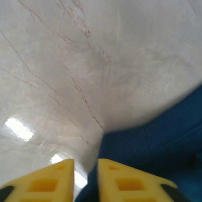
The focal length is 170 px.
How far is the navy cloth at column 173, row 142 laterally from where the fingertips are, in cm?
The TCP must translate sideways to align with the navy cloth at column 173, row 142, by 5 centimeters right.
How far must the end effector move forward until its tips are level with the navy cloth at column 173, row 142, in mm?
The fingertips would come level with the navy cloth at column 173, row 142 after a forward move of 12 millimeters.
